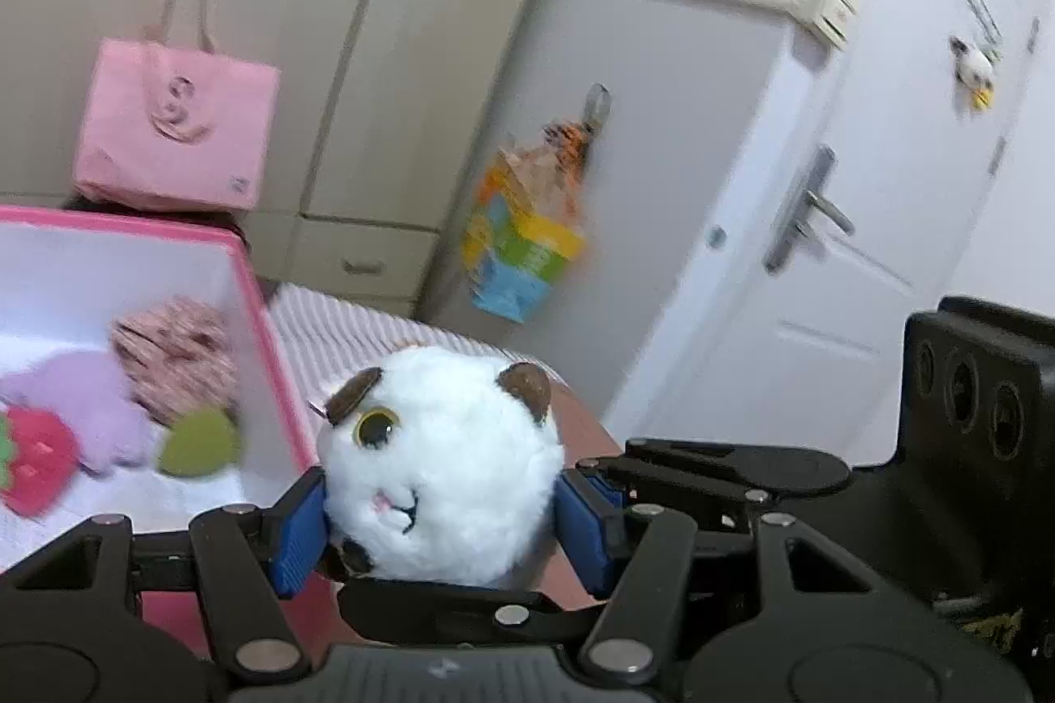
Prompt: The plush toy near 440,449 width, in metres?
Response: 0.059 metres

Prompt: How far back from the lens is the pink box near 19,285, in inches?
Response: 13.7 inches

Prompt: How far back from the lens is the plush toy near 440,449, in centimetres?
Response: 13.8 centimetres

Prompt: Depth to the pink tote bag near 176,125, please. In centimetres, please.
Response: 85.5 centimetres

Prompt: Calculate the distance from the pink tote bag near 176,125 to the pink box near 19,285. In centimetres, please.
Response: 60.5 centimetres

